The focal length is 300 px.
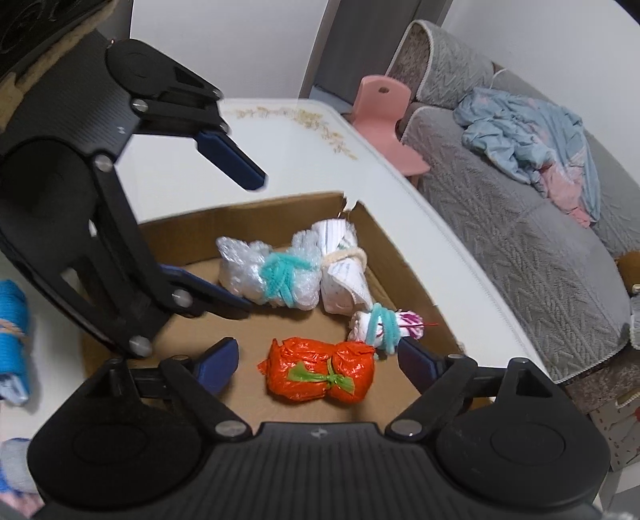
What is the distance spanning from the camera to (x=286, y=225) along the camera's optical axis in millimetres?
255

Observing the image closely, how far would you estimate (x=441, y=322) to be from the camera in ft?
0.71

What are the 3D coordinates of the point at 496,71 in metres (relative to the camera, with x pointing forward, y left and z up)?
(1.009, -0.883, 1.011)

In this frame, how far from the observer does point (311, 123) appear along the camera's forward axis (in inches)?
18.39

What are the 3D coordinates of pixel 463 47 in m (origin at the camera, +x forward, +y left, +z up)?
(0.855, -0.608, 0.959)

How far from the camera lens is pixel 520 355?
282mm

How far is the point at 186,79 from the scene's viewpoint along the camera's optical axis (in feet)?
0.44

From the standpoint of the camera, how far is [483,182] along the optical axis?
830 millimetres

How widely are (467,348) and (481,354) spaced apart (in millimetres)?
21

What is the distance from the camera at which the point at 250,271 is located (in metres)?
0.20

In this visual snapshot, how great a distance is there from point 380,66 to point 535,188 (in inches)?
43.14

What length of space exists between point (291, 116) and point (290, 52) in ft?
3.01

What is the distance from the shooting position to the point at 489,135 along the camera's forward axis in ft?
2.68

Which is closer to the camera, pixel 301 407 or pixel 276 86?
pixel 301 407

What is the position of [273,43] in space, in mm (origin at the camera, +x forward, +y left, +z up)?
(974, 190, 991)

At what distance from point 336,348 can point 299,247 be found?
0.281ft

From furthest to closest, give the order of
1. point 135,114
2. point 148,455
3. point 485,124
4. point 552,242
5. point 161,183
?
1. point 485,124
2. point 552,242
3. point 161,183
4. point 135,114
5. point 148,455

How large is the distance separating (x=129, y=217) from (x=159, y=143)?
0.33 meters

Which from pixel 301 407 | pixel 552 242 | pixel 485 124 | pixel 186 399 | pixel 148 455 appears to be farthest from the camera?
pixel 485 124

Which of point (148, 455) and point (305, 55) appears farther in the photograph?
point (305, 55)

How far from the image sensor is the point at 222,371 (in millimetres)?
113

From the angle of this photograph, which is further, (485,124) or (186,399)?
(485,124)

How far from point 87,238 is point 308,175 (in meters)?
0.31
